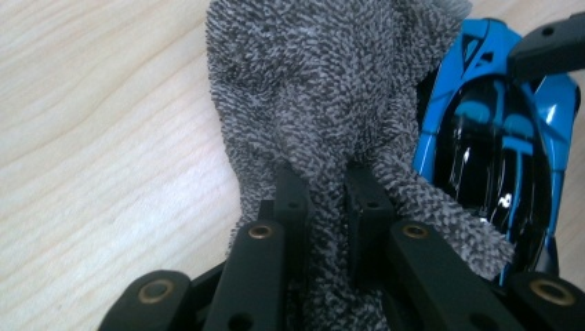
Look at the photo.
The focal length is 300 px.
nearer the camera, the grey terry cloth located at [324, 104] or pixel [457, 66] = The grey terry cloth located at [324, 104].
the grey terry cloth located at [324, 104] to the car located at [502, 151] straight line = 7.4 cm.
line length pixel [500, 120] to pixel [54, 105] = 17.5 cm.
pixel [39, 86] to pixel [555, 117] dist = 20.6 cm.
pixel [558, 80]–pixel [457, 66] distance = 4.2 cm.
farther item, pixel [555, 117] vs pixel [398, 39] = Pixel [555, 117].
